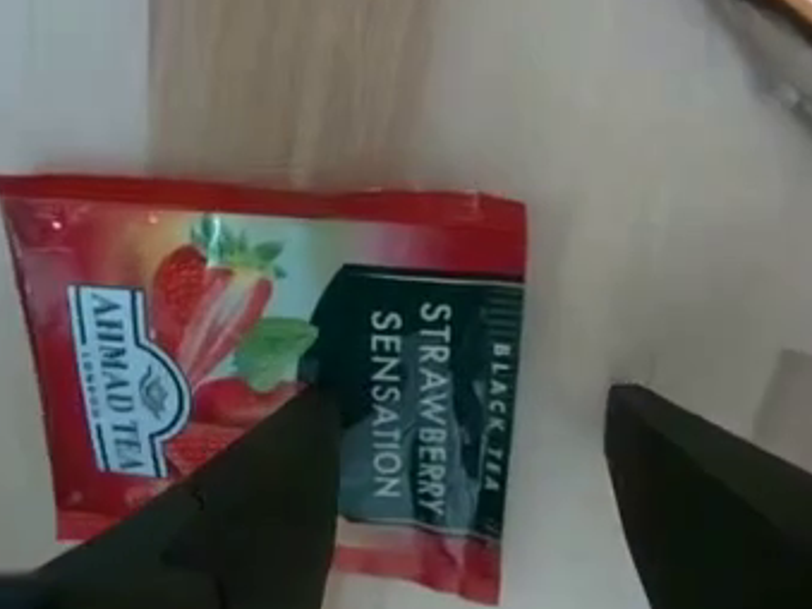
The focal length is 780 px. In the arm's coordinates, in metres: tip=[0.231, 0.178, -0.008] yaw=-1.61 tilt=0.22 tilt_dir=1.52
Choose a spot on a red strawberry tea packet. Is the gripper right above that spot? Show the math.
Red strawberry tea packet: at (257, 380)
Going straight down, the gripper lands at: (475, 407)
Error right in the picture ≈ -0.028 m
Error up in the picture ≈ 0.006 m
Picture right, in the arm's axes = (cos(yaw), sin(yaw)) = (cos(-1.61), sin(-1.61)) = (-0.039, -0.999)
Picture up, in the arm's axes = (-sin(yaw), cos(yaw)) = (0.999, -0.039)
Move = error right * picture right + error up * picture up = -0.028 * (-0.039, -0.999) + 0.006 * (0.999, -0.039) = (0.007, 0.028) m
Goal = tip + move = (0.231, 0.178) + (0.007, 0.028) = (0.238, 0.206) m
Length of the move = sqrt(0.007^2 + 0.028^2) = 0.029 m
Lined up (within 0.02 m)? 0.029 >= 0.02, so no
